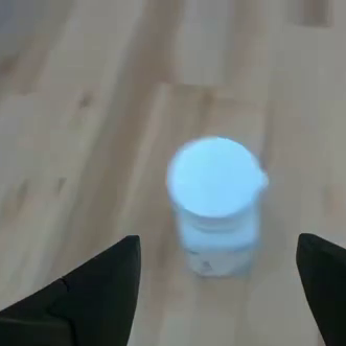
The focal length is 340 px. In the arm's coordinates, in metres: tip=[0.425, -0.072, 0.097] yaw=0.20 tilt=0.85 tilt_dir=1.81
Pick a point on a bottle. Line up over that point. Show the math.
Bottle: at (213, 213)
Where the gripper would land: (214, 307)
Gap right in the image ≈ -0.001 m
Gap up in the image ≈ 0.022 m
Image right, in the arm's axes = (cos(yaw), sin(yaw)) = (cos(0.20), sin(0.20)) = (0.980, 0.199)
Image up, in the arm's axes = (-sin(yaw), cos(yaw)) = (-0.199, 0.980)
Move = gap right × image right + gap up × image up = -0.001 × (0.980, 0.199) + 0.022 × (-0.199, 0.980) = (-0.005, 0.021) m
New position = tip + move = (0.425, -0.072) + (-0.005, 0.021) = (0.420, -0.051) m
Length of the move = √((-0.005)² + 0.021²) = 0.022 m
Lined up to begin with (within 0.02 m)? 0.022 ≥ 0.02, so no
